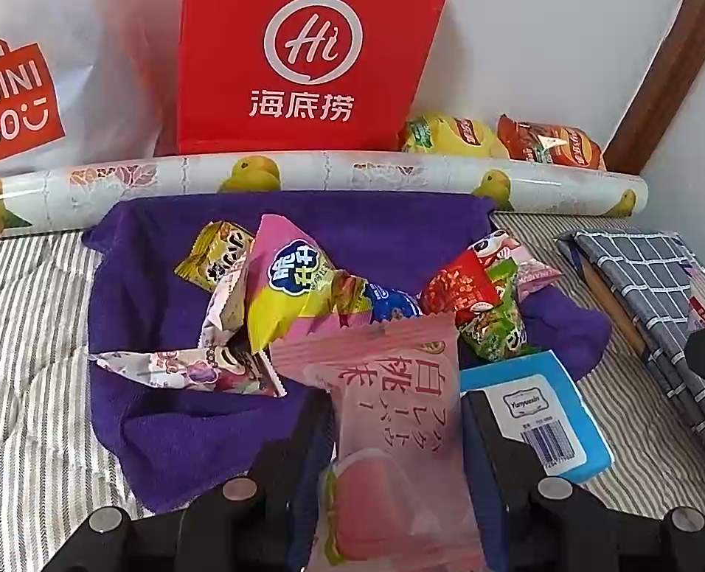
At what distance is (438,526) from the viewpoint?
0.331ft

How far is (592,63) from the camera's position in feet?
1.811

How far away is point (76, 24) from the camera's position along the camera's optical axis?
247 mm

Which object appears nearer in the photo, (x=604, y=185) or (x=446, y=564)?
(x=446, y=564)

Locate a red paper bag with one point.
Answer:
[315, 33]

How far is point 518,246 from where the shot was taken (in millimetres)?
343

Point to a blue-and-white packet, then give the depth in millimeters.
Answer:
[551,425], 233 millimeters

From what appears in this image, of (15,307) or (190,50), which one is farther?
(190,50)

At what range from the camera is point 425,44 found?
37.4 cm

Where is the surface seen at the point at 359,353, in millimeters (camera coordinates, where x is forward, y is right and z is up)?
(127, 2, -19)

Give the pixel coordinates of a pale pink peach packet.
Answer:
[394, 438]

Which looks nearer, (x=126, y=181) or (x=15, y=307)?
(x=15, y=307)

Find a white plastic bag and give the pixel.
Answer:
(21, 20)

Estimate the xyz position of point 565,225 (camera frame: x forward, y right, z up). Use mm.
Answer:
(517, 264, 76)

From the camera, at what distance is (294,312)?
0.866 ft

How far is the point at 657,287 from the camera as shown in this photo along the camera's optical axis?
0.420 meters

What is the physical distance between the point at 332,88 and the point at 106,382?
0.307 m

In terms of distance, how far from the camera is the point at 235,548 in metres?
0.064

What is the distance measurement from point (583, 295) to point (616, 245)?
0.086 meters

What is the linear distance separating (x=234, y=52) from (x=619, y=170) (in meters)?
0.671

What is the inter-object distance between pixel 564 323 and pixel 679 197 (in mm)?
492

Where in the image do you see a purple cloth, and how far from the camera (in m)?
[158, 402], 0.232 m
